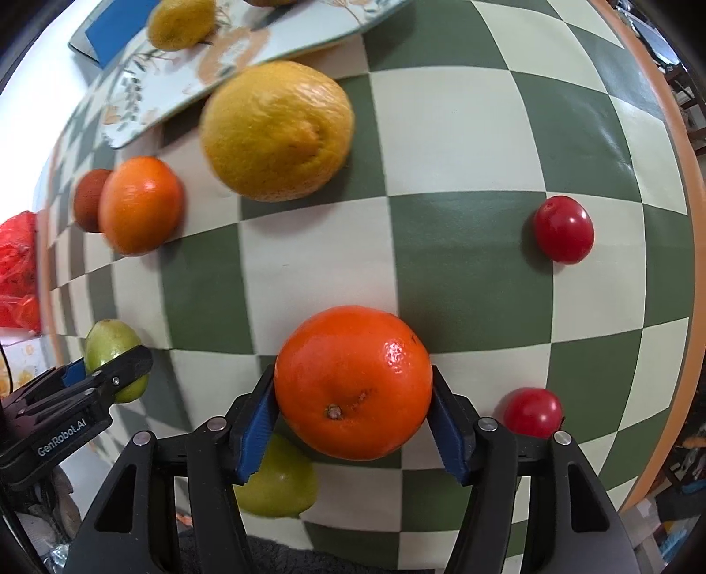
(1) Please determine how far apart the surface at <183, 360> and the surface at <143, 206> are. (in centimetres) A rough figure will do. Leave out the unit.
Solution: 11
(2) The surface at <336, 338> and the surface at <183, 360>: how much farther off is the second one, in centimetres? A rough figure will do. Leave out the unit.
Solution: 8
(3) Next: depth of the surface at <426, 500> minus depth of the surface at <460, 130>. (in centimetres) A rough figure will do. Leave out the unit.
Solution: 3
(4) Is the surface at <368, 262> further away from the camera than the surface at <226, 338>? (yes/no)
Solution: no
